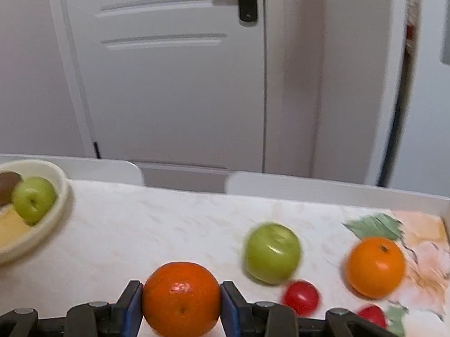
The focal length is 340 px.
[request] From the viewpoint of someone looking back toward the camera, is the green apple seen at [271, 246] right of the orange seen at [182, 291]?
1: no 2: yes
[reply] 1
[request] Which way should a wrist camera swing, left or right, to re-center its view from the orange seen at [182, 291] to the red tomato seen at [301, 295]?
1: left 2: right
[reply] 2
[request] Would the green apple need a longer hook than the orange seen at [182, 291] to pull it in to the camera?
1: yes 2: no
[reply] 1
